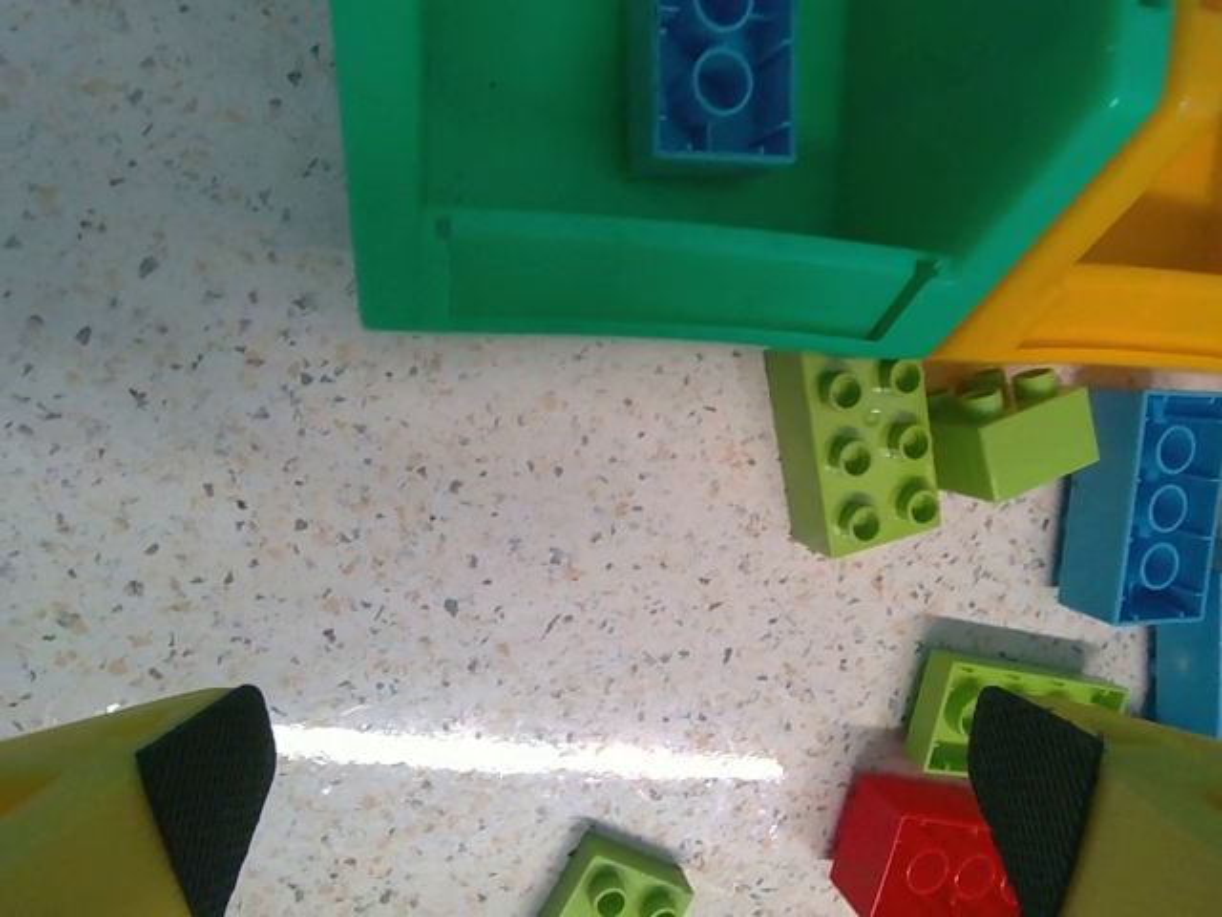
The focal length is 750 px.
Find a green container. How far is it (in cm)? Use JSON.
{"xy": [957, 119], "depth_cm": 14.3}
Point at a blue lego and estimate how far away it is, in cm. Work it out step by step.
Position in the image: (1138, 535)
Endpoints: (1131, 623), (1153, 393)
Span in the image = √((1153 − 1131)² + (623 − 393)²) = 231 px
Actual span ≈ 6.2 cm
Distance = focal length × actual span / span in the image = 750 × 6.2 / 231 = 20.1 cm
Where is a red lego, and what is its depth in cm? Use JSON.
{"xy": [913, 841], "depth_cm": 19.3}
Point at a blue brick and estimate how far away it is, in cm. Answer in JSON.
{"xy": [1186, 648], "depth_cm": 22.0}
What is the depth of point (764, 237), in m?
0.136
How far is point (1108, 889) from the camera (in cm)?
6.8
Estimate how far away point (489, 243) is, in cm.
12.5
